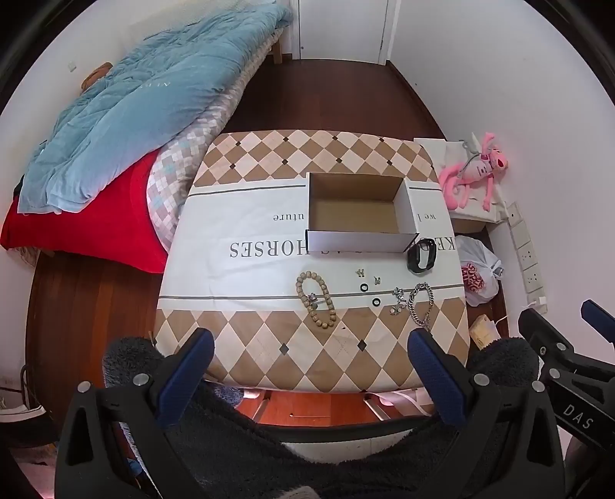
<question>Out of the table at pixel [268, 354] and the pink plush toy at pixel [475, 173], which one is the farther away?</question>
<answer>the pink plush toy</answer>
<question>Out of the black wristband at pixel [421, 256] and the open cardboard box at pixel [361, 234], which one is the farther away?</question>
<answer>the black wristband</answer>
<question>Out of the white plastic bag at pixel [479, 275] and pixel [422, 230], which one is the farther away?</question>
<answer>the white plastic bag at pixel [479, 275]</answer>
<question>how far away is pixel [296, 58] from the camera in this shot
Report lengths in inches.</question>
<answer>67.5 in</answer>
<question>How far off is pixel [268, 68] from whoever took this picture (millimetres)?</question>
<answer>1624 mm</answer>
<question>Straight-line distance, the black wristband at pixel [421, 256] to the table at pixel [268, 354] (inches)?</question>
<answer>12.6 in</answer>
